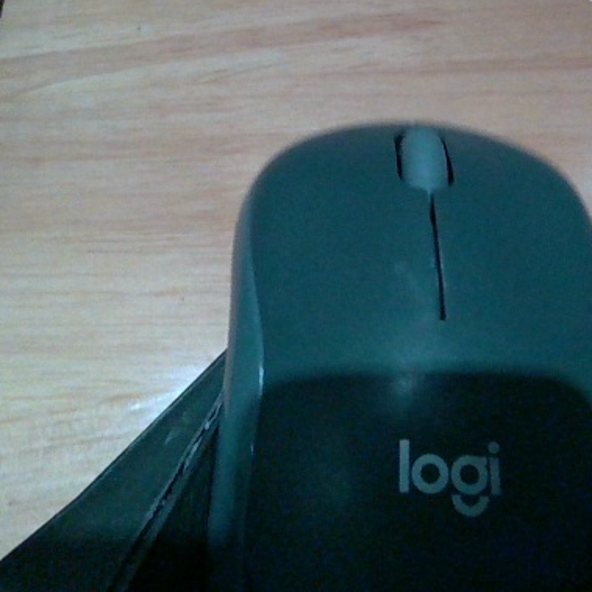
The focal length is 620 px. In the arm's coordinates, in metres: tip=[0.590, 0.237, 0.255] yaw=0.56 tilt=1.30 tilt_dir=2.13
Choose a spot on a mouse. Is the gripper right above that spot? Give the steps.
Mouse: at (430, 360)
Going straight down, the gripper lands at: (408, 364)
Error right in the picture ≈ 0.000 m
Error up in the picture ≈ -0.013 m
Picture right, in the arm's axes = (cos(yaw), sin(yaw)) = (cos(0.56), sin(0.56)) = (0.847, 0.531)
Picture up, in the arm's axes = (-sin(yaw), cos(yaw)) = (-0.531, 0.847)
Move = error right × picture right + error up × picture up = 0.000 × (0.847, 0.531) + (-0.013) × (-0.531, 0.847) = (0.007, -0.011) m
Goal = tip + move = (0.590, 0.237) + (0.007, -0.011) = (0.597, 0.226) m
Length of the move = √(0.007² + (-0.011)²) = 0.013 m
Lined up (within 0.02 m)? 0.013 < 0.02, so yes
